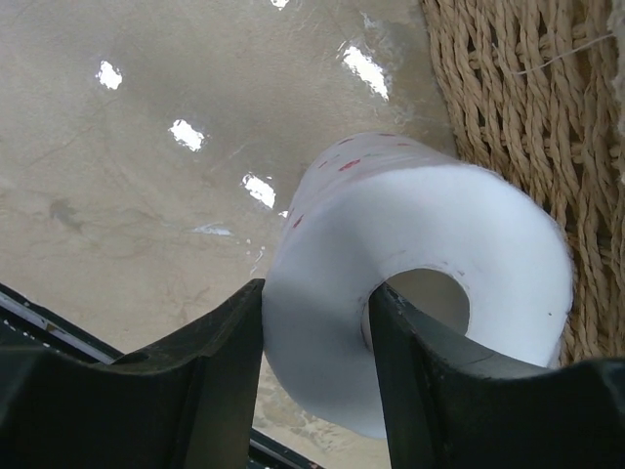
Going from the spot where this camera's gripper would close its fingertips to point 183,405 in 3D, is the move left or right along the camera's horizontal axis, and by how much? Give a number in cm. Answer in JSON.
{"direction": "left", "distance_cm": 2.1}

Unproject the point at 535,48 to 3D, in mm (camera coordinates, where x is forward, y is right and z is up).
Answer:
(119, 68, 60)

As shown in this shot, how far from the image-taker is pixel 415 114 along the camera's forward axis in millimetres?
218

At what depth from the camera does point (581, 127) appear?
11.3 cm

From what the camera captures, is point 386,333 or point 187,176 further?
point 187,176

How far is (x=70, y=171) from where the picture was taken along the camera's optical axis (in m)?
0.228

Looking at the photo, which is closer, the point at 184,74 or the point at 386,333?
the point at 386,333

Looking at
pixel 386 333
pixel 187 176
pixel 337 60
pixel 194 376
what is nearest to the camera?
pixel 194 376

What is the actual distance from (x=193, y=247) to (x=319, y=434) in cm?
17.7

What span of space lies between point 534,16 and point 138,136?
0.201 metres

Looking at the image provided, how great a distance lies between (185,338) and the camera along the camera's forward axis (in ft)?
0.287

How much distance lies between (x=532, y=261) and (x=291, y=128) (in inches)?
5.77

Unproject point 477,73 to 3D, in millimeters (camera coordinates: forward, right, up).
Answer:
(168, 69, 74)

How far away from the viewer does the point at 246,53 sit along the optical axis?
20.7cm

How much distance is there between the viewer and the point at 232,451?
96 millimetres

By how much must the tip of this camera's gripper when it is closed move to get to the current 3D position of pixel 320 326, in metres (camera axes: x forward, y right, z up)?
(-0.017, 0.002, -0.012)

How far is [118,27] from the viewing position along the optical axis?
0.202m

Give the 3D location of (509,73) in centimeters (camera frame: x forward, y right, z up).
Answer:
(13.9, 6.9, 6.1)

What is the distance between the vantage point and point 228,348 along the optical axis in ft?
0.300

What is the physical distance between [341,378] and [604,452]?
117mm

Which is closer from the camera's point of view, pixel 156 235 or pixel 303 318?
pixel 303 318

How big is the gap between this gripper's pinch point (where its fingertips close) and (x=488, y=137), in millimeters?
105

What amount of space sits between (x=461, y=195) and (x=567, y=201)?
0.047m

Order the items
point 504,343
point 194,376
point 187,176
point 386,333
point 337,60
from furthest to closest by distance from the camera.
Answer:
1. point 187,176
2. point 337,60
3. point 504,343
4. point 386,333
5. point 194,376

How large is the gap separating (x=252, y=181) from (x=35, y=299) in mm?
173

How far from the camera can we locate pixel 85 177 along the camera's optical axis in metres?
0.230

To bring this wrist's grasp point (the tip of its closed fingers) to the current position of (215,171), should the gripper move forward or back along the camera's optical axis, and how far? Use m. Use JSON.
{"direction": "forward", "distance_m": 0.079}
